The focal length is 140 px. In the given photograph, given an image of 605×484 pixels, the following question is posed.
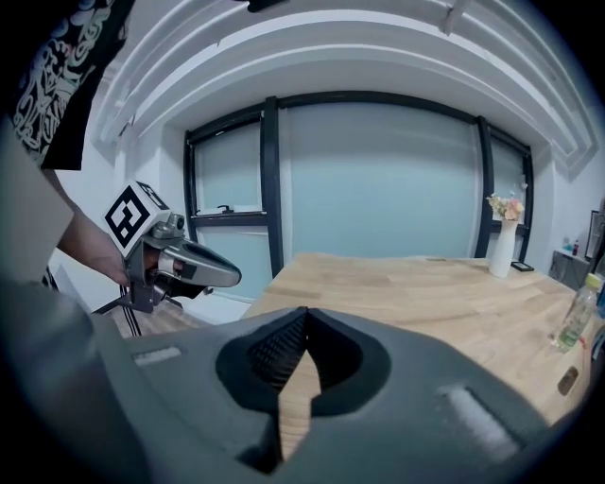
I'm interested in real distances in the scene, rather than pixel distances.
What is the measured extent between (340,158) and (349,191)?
0.240m

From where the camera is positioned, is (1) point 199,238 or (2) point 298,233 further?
(1) point 199,238

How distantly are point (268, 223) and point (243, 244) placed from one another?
1.184 ft

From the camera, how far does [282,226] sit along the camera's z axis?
3.566 feet

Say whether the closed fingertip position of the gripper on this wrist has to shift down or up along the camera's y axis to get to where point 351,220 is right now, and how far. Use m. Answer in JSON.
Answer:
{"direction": "up", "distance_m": 0.180}

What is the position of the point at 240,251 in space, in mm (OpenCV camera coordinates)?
(-569, 120, 1205)

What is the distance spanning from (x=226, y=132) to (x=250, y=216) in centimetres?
78.8

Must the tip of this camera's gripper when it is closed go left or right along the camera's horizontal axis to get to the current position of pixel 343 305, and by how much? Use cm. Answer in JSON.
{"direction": "right", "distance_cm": 10.5}

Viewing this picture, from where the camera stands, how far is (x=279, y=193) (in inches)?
39.79

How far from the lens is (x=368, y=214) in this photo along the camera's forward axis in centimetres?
95.4

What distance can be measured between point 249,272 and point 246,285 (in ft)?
0.505

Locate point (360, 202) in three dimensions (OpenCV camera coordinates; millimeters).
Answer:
(392, -250, 946)

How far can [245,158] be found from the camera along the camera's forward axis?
102.5cm

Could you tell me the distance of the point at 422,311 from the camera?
10.59 inches

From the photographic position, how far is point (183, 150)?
3.307 feet

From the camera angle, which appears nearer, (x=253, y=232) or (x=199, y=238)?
(x=253, y=232)

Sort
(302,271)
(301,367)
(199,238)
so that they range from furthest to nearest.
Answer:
(199,238) > (302,271) > (301,367)

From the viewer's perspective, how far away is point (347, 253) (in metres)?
1.053

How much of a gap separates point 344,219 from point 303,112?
0.862m

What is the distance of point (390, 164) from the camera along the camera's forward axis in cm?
84.0

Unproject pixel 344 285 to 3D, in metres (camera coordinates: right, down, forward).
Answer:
(0.123, 0.147, 0.420)

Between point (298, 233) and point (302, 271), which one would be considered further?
point (298, 233)

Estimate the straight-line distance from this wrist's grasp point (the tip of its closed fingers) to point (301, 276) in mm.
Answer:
397

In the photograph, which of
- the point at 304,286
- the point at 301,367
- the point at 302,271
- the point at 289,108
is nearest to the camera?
the point at 301,367

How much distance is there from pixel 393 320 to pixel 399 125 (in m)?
1.209

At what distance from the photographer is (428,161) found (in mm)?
765

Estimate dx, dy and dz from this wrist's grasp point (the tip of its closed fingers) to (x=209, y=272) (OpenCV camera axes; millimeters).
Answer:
(-111, -11, 49)
